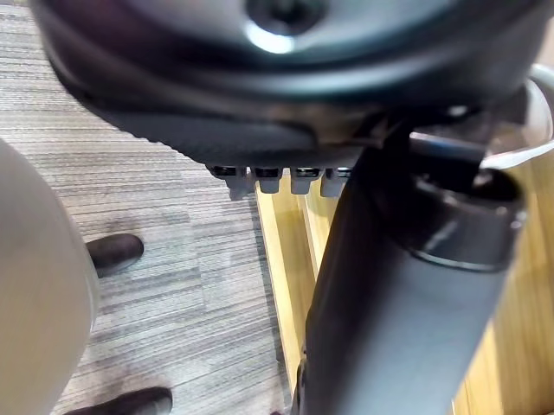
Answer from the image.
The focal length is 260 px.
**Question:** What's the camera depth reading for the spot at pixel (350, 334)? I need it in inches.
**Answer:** ~1.9 in

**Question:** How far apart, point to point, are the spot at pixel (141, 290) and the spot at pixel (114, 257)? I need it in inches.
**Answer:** ~3.3 in

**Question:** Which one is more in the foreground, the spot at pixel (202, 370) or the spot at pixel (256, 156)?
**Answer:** The spot at pixel (256, 156)

